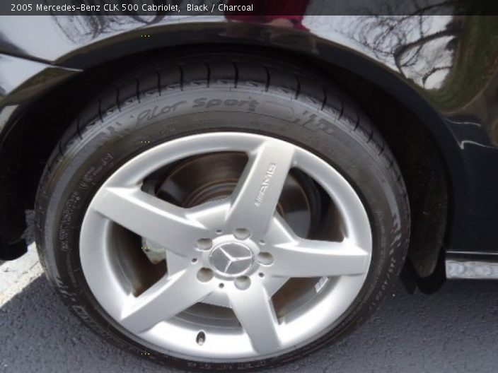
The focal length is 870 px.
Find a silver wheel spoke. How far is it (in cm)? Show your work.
Position in the image: (150, 217)
Opposite edges: (95, 197), (202, 235)
Span in the image = sqrt((202 - 95)**2 + (235 - 197)**2) = 114 px
Actual span ~ 19.0 cm
Distance from the camera = focal length * actual span / span in the image = 870 * 19.0 / 114 = 145.0 cm
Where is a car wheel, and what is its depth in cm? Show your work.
Position in the image: (223, 214)
Opposite edges: (36, 214), (407, 214)
Span in the image = 407 - 36 = 371 px
Actual span ~ 62.8 cm
Distance from the camera = focal length * actual span / span in the image = 870 * 62.8 / 371 = 147.3 cm
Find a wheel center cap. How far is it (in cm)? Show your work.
Position in the image: (231, 258)
Opposite edges: (209, 260), (252, 258)
Span in the image = sqrt((252 - 209)**2 + (260 - 258)**2) = 43 px
Actual span ~ 7.5 cm
Distance from the camera = focal length * actual span / span in the image = 870 * 7.5 / 43 = 151.7 cm
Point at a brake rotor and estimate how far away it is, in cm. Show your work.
Position in the image: (223, 184)
Opposite edges: (156, 187), (319, 197)
Span in the image = sqrt((319 - 156)**2 + (197 - 187)**2) = 163 px
Actual span ~ 29.5 cm
Distance from the camera = focal length * actual span / span in the image = 870 * 29.5 / 163 = 157.5 cm
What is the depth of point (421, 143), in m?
1.513
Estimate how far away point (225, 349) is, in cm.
160.1
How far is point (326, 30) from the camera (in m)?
1.308
